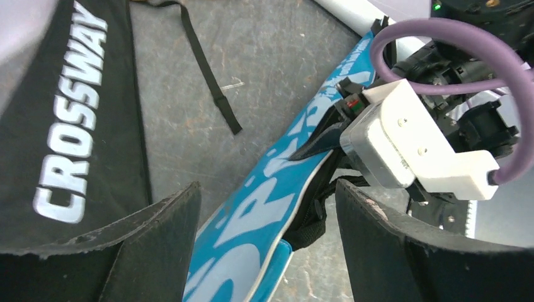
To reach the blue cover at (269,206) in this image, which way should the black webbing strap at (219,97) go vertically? down
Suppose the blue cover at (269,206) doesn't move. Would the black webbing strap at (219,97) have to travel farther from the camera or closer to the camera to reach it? closer
